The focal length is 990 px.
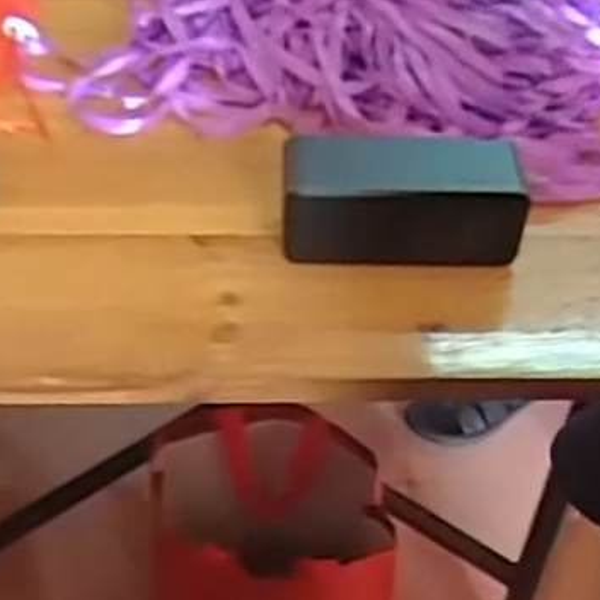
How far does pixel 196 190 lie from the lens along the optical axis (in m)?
0.58

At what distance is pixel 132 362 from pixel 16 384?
5.5cm

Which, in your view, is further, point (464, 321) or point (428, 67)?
point (428, 67)

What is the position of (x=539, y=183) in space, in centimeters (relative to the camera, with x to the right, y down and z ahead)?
(14.3, -7.0, 58.2)

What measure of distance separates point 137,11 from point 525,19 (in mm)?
273

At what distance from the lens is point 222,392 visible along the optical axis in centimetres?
48.9

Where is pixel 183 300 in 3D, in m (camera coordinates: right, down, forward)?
(-0.061, 0.001, 0.524)

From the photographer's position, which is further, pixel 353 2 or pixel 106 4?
pixel 106 4

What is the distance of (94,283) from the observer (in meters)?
0.53

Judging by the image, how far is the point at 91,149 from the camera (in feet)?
2.02

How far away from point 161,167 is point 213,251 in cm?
7.6

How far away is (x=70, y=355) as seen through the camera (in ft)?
1.61

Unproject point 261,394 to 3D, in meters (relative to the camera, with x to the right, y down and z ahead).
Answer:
(-0.019, 0.047, 0.493)

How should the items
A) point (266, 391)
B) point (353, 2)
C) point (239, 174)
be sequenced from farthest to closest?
point (353, 2) → point (239, 174) → point (266, 391)

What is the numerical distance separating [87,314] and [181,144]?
147mm

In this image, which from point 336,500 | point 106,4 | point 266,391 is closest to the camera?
point 266,391

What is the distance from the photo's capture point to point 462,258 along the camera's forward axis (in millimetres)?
540

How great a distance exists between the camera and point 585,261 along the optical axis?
1.800ft

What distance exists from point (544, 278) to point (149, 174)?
0.778 ft

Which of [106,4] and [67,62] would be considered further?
[106,4]

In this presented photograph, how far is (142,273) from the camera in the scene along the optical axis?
0.54m

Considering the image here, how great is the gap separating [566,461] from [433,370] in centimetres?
9.4

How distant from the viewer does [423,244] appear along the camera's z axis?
0.53m
